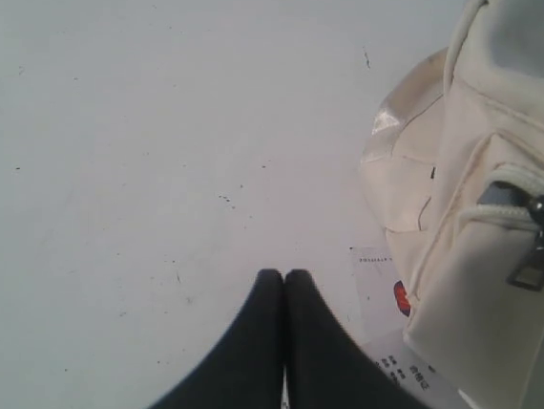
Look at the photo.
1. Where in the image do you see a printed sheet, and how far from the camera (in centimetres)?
<376, 280>, 28 cm
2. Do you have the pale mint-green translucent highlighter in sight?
no
